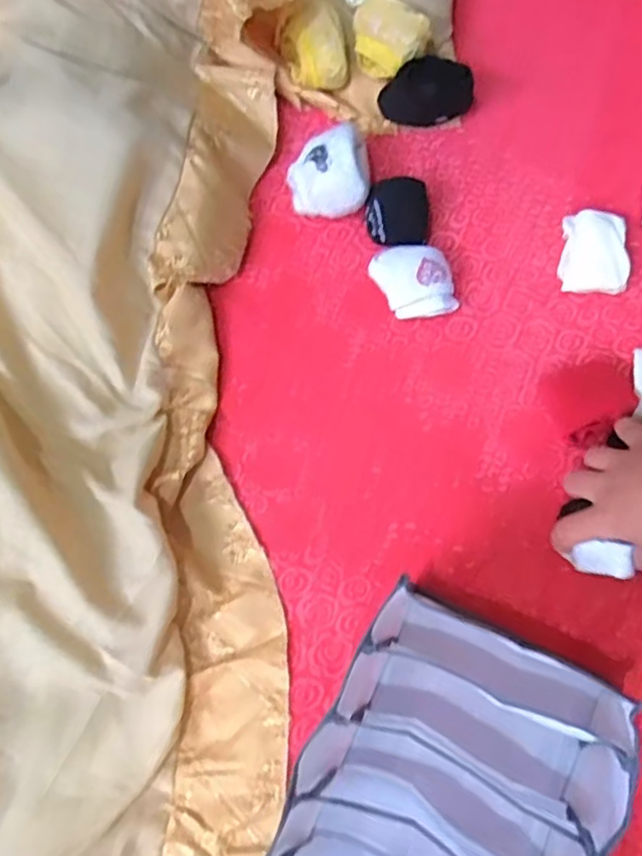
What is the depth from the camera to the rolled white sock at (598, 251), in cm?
60.3
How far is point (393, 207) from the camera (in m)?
0.599
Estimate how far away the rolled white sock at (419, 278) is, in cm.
60.1
